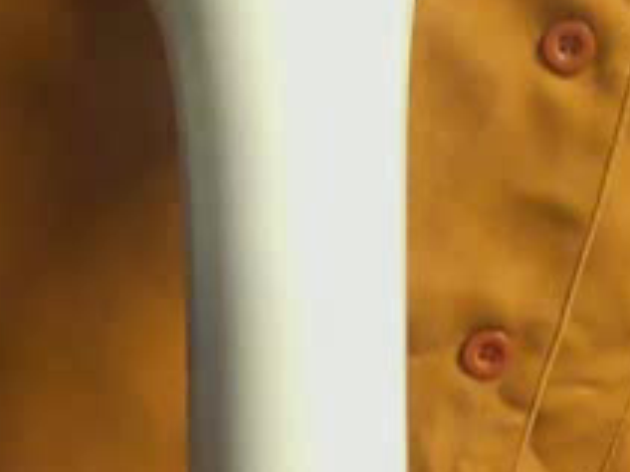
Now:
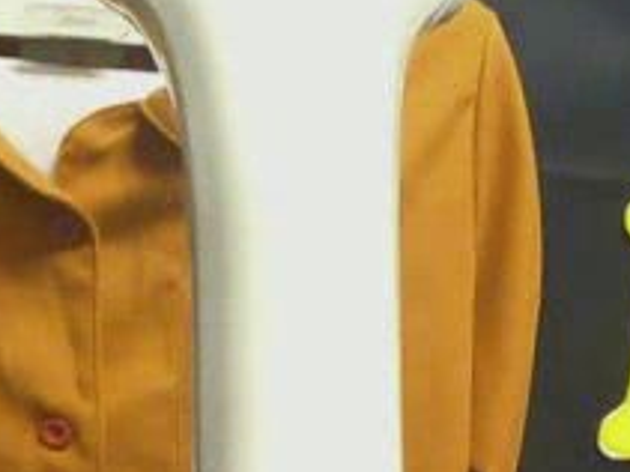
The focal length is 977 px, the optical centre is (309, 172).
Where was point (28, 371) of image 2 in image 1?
out of view
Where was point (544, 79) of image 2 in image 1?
out of view
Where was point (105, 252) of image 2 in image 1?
out of view
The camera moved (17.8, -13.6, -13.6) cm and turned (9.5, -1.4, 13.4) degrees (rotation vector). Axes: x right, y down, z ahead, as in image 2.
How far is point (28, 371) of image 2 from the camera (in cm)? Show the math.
Same point in image 1: out of view, so can't triangulate
Estimated depth ≈ 39.4 cm
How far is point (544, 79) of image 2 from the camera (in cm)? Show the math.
Same point in image 1: out of view, so can't triangulate
Estimated depth ≈ 88.8 cm
